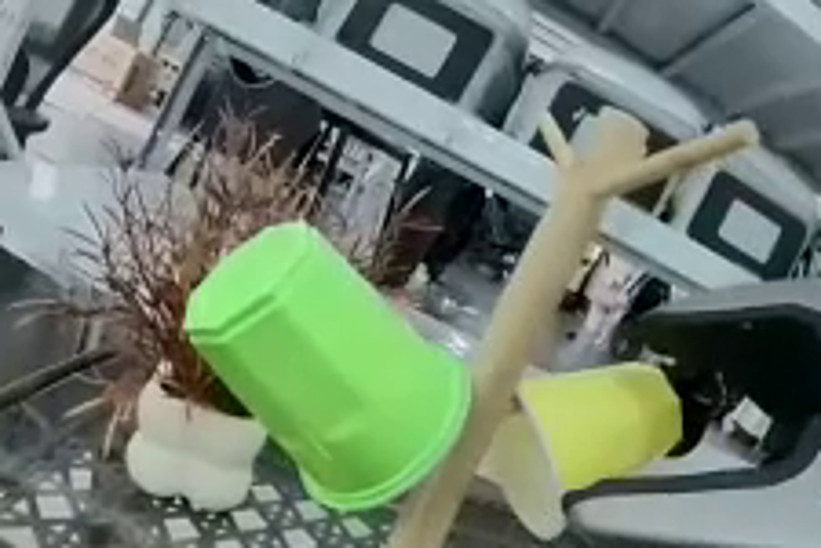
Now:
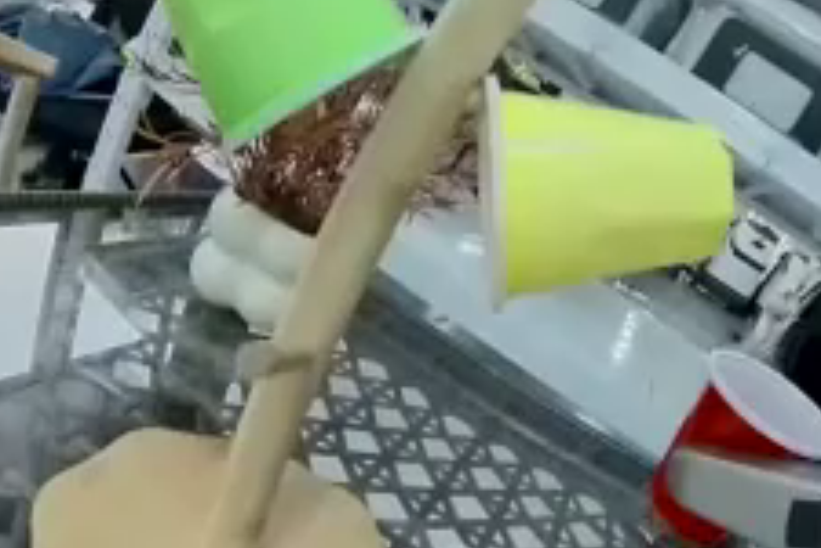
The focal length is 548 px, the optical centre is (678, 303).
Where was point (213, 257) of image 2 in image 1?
[149, 452]
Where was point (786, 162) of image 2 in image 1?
[632, 229]
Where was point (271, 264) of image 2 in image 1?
[215, 454]
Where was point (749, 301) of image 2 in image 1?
[578, 295]
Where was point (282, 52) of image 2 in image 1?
[393, 445]
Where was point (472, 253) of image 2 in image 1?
hidden
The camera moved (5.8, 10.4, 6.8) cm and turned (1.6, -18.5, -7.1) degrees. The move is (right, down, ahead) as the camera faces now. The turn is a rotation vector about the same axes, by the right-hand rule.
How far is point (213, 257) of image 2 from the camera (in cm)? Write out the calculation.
Match in image 1: (149, 452)
Lens distortion: too large to triangulate
Estimated depth ≈ 31.0 cm
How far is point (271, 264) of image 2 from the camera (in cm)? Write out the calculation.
Match in image 1: (215, 454)
Lens distortion: too large to triangulate
Estimated depth ≈ 31.7 cm
